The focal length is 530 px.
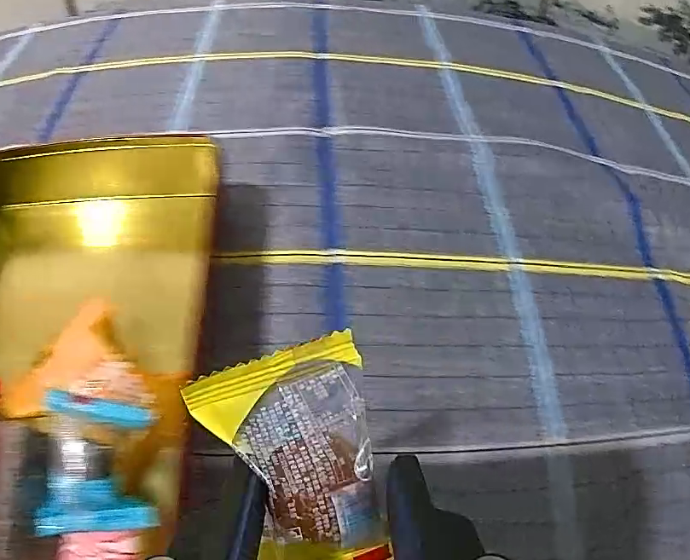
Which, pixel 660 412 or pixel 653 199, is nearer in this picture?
pixel 660 412

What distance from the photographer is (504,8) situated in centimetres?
96.3

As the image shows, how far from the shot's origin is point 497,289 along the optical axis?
0.912ft

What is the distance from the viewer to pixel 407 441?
22.3 cm

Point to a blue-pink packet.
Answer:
(91, 482)

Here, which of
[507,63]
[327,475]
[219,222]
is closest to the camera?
[327,475]

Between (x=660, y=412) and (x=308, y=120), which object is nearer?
(x=660, y=412)

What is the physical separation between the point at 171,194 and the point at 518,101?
0.282 m

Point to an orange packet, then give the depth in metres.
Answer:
(82, 362), 0.193 metres

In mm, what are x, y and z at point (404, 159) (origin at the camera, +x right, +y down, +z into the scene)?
(39, -78, 334)

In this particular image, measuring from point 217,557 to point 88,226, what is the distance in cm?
25.8

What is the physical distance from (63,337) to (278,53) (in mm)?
302

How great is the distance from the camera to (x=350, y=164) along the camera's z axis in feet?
1.072

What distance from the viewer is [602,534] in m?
0.201

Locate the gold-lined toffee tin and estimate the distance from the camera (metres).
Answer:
(125, 176), 0.278 metres

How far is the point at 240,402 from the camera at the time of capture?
11.2 cm

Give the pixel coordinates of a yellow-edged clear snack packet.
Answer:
(308, 464)

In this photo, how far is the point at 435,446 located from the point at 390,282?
0.296ft

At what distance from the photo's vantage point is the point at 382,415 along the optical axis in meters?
0.229

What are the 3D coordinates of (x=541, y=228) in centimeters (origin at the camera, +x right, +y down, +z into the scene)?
(12.2, -3.4, 31.0)

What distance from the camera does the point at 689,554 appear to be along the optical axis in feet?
0.635
